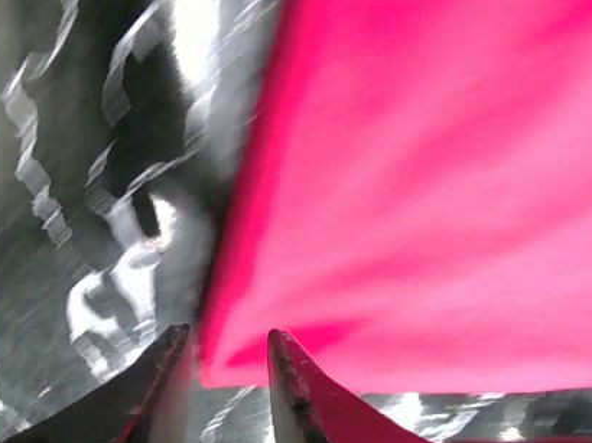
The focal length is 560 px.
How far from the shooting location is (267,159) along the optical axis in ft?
0.51

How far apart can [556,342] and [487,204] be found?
3.36 inches

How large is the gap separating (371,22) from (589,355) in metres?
0.18

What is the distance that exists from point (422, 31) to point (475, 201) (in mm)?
57

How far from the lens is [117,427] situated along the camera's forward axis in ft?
0.25

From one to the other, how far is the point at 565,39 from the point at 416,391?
13.1cm

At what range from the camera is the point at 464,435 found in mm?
270

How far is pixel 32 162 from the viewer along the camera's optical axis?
0.14 metres

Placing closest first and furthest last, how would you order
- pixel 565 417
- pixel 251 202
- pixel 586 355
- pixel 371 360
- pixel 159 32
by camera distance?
pixel 159 32, pixel 251 202, pixel 371 360, pixel 586 355, pixel 565 417

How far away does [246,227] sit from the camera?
0.533 feet

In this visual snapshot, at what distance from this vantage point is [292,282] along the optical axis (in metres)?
0.17

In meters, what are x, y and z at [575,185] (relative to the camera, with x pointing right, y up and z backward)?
(0.088, 0.011, -0.190)

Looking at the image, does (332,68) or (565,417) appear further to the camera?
(565,417)

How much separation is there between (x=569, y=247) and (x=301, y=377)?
0.14 meters

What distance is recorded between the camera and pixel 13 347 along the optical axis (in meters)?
0.17

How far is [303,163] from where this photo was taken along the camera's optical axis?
0.16 m

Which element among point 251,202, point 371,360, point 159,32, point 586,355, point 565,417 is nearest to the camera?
point 159,32

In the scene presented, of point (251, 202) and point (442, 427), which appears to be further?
point (442, 427)

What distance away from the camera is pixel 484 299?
0.20 metres

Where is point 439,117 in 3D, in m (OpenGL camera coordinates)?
(0.038, 0.028, -0.158)

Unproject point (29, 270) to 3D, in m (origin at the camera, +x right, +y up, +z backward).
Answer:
(-0.077, -0.014, -0.155)

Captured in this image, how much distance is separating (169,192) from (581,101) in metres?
0.12
